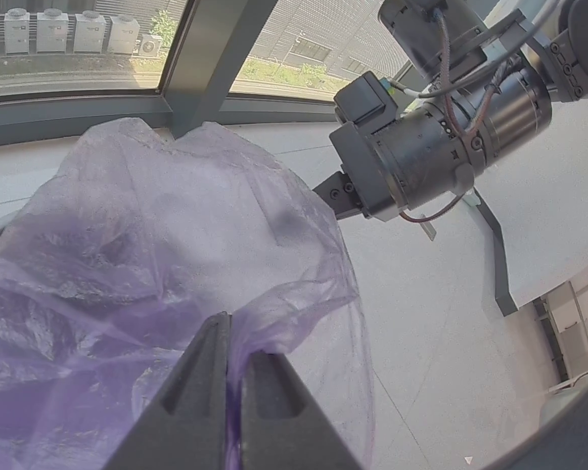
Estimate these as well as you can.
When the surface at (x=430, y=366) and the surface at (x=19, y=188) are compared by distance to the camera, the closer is the surface at (x=19, y=188).
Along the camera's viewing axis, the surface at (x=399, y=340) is 71.9 centimeters out.
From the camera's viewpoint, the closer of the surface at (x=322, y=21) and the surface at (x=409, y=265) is the surface at (x=322, y=21).
